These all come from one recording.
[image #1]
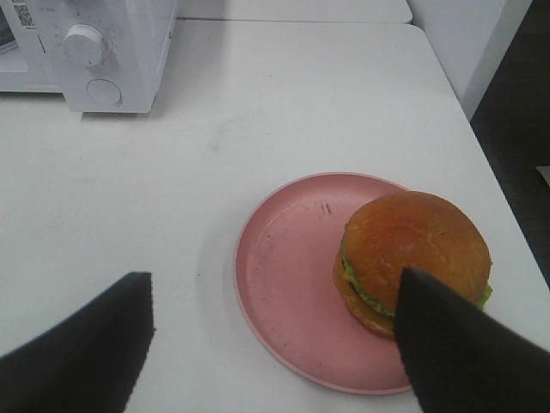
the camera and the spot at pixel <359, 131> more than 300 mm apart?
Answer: yes
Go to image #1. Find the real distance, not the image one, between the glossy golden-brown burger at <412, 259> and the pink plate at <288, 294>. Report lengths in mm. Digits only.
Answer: 124
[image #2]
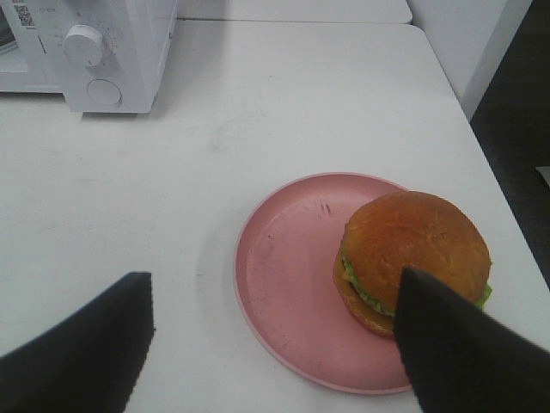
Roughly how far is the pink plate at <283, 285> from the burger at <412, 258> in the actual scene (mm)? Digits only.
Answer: 128
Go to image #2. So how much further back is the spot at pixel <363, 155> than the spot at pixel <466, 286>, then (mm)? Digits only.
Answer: 202
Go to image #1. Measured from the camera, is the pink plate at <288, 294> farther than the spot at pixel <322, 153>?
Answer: no
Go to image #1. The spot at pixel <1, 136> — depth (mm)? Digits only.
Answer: 499
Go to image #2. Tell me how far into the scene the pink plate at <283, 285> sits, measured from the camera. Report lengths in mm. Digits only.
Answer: 385
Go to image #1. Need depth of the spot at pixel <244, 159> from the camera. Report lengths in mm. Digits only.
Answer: 490
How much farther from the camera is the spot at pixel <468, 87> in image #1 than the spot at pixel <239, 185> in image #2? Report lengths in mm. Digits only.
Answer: 103
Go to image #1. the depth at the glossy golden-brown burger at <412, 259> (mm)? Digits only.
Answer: 301
